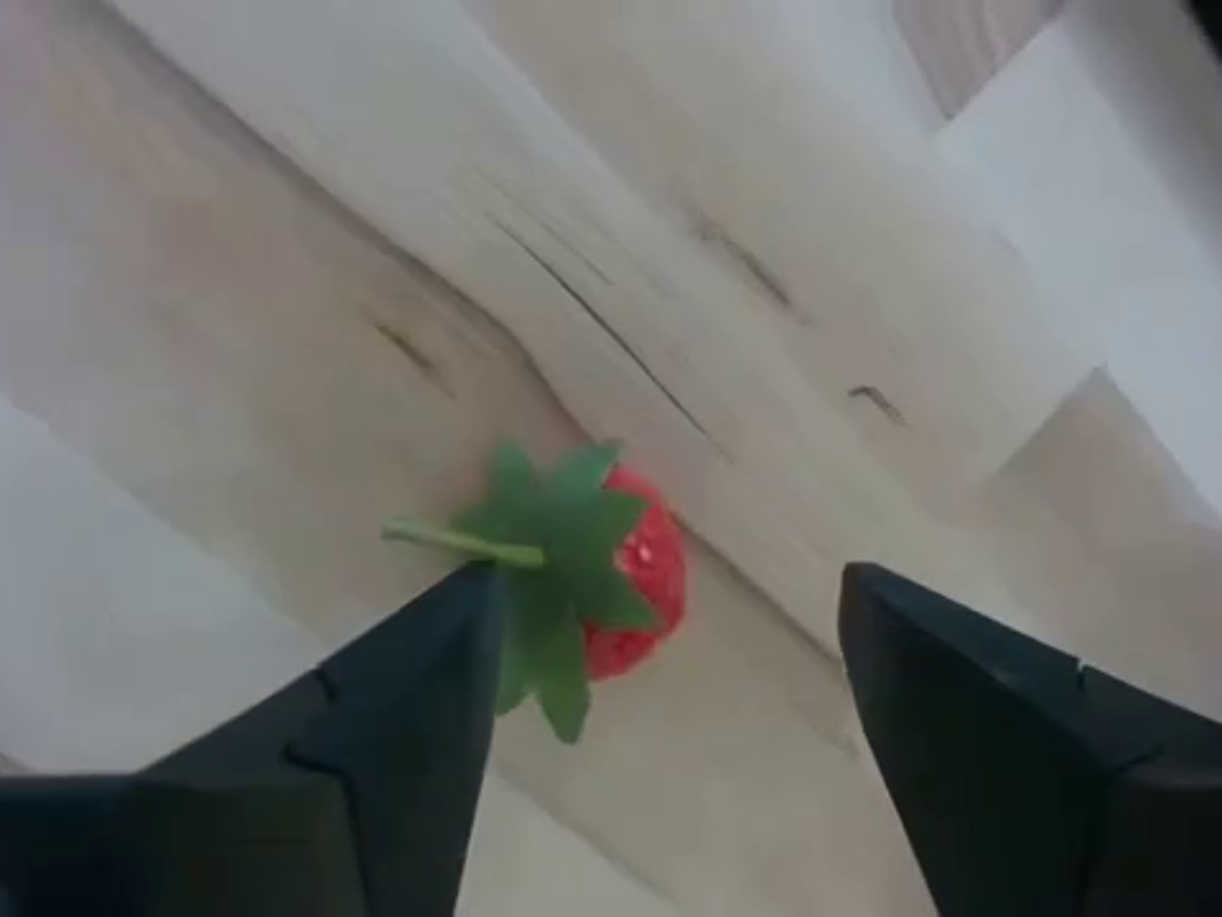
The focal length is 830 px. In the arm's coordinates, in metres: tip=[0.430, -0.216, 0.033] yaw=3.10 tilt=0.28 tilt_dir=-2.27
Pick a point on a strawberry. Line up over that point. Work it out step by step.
Strawberry: pixel (571, 523)
Where the gripper would land: (659, 554)
Offset right in the picture ≈ -0.014 m
Offset up in the picture ≈ 0.005 m
Picture right, in the arm's axes = (cos(yaw), sin(yaw)) = (cos(3.10), sin(3.10)) = (-0.999, 0.042)
Picture up, in the arm's axes = (-sin(yaw), cos(yaw)) = (-0.042, -0.999)
Move = offset right × picture right + offset up × picture up = -0.014 × (-0.999, 0.042) + 0.005 × (-0.042, -0.999) = (0.014, -0.006) m
Target = tip + move = (0.430, -0.216) + (0.014, -0.006) = (0.444, -0.222) m
Length of the move = √(0.014² + (-0.006)²) = 0.015 m
Already lined up (within 0.02 m)? 0.015 < 0.02, so yes
